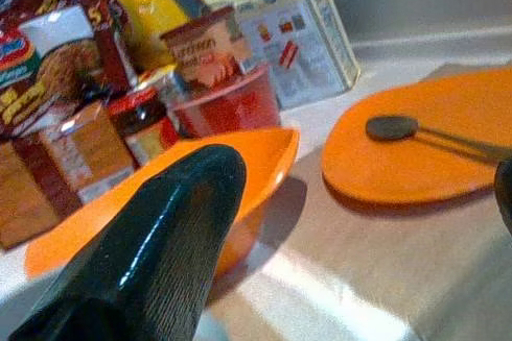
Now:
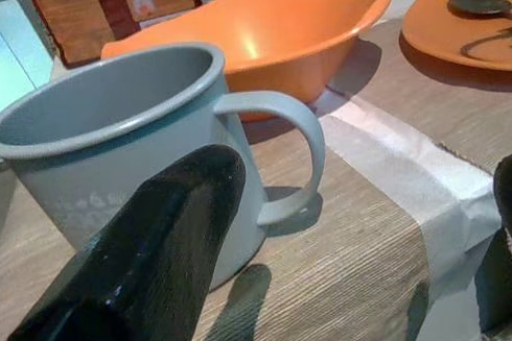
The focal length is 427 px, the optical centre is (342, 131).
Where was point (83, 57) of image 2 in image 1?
[22, 237]
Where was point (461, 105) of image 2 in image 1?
[376, 242]
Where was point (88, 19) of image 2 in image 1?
[24, 199]
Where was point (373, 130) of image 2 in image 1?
[299, 285]
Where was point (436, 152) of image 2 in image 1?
[355, 302]
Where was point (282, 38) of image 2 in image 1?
hidden
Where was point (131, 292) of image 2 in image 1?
on the gripper
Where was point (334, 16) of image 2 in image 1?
[256, 166]
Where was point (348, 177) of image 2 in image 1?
out of view
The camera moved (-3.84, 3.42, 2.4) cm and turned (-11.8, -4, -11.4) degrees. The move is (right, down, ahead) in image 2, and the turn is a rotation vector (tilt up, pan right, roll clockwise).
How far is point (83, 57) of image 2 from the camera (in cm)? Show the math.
Match in image 1: (22, 237)
Lens distortion: too large to triangulate
Depth by eye ≈ 48.0 cm
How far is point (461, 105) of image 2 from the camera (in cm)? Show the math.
Match in image 1: (376, 242)
Lens distortion: small
With the camera's turn undone = (376, 242) rotated by (11.8, 4, 11.4) degrees = (391, 160)
Parallax in x = 391 − 461 = -70 px
Pixels from centre = 391 − 342 = 49 px
Depth = (focal length × move right − pixels from centre × move ahead) / parallax = (427 × (-3.84) − 49 × 2.4) / (-70) = (-1639.68 − 117.6) / (-70) = -1757.28 / (-70) = 25.1 cm
